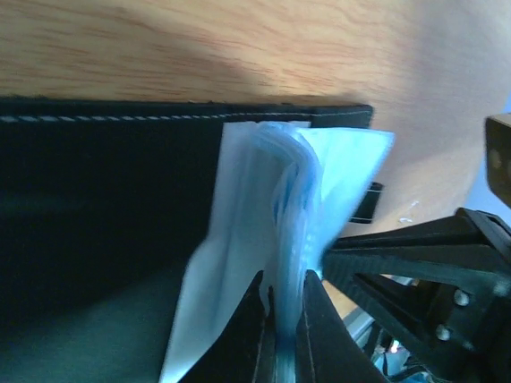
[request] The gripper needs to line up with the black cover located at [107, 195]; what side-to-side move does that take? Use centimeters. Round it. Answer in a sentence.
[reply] Relative to the jaws, the side-to-side position of the black cover located at [107, 195] is 4 cm to the left.
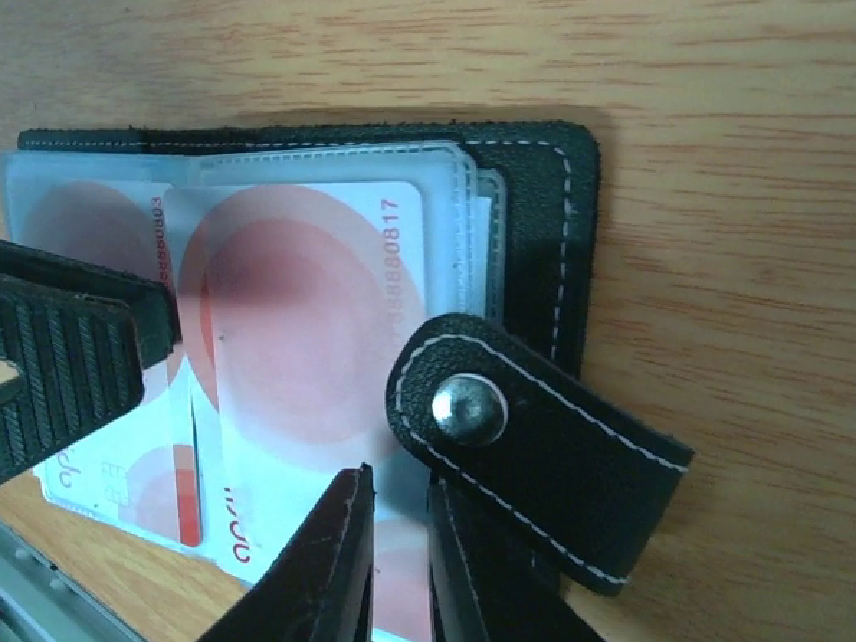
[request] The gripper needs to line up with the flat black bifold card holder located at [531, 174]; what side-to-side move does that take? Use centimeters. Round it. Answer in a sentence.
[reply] Relative to the jaws, the side-to-side position of the flat black bifold card holder located at [531, 174] is 2 cm to the right.
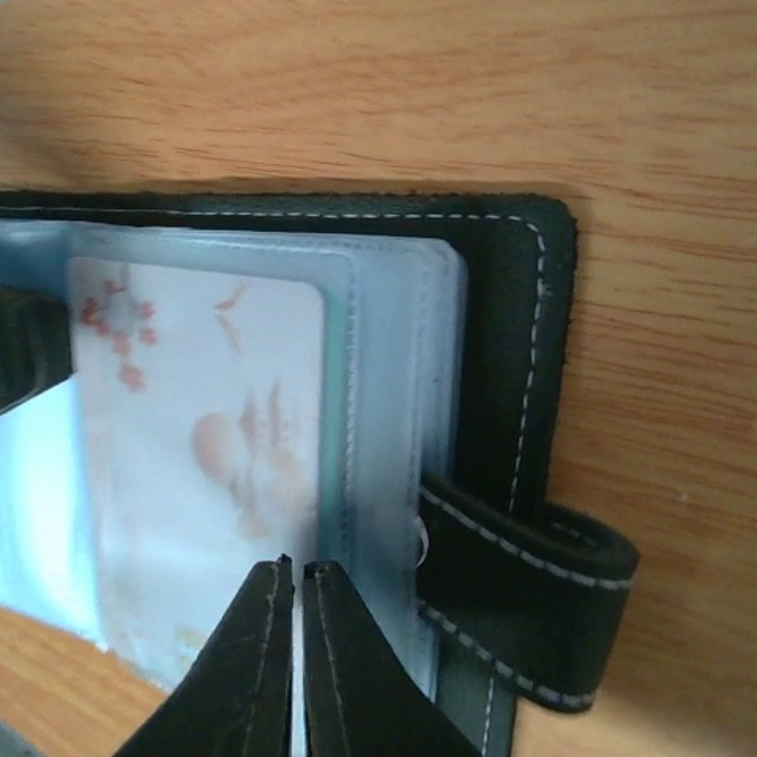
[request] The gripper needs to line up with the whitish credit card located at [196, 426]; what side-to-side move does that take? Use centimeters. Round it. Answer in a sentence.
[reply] Relative to the jaws, the side-to-side position of the whitish credit card located at [196, 426] is 2 cm to the left.
